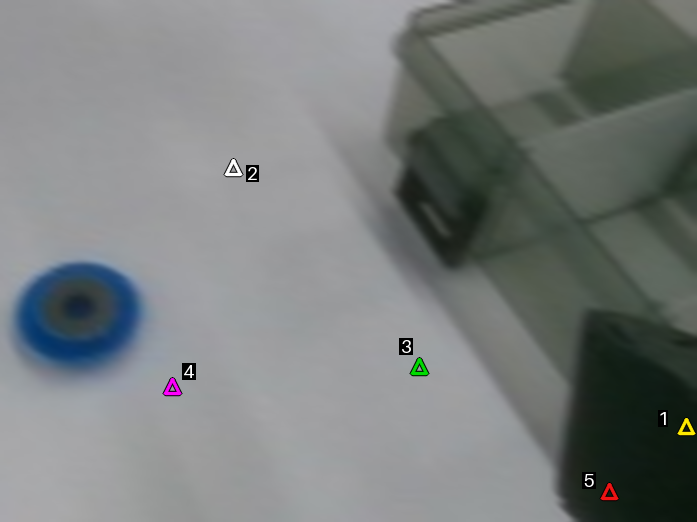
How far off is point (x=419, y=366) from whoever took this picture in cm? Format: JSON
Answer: {"estimate_cm": 21.4}
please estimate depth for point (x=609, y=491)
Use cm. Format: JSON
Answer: {"estimate_cm": 9.6}
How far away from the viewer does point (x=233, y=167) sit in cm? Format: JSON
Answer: {"estimate_cm": 24.4}
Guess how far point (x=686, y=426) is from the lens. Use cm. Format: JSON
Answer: {"estimate_cm": 8.6}
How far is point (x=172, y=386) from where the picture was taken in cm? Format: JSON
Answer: {"estimate_cm": 19.8}
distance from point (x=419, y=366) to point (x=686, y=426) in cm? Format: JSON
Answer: {"estimate_cm": 12.8}
